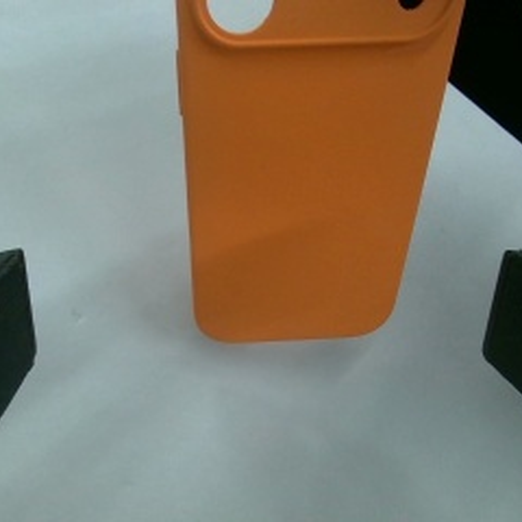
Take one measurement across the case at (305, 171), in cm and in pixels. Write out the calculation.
Actual size ≈ 7.4 cm
Endpoints: (185, 171), (425, 171)
Size in pixels = 425 − 185 = 240 px
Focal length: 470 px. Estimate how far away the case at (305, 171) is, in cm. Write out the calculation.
Distance from the camera = focal length × actual size ÷ size in pixels = 470 × 7.4 ÷ 240 = 14.5 cm
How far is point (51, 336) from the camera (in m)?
0.183
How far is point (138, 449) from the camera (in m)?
0.174
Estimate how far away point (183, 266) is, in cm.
22.1
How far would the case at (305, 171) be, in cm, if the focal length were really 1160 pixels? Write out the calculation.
Distance from the camera = focal length × actual size ÷ size in pixels = 1160 × 7.4 ÷ 240 = 35.8 cm
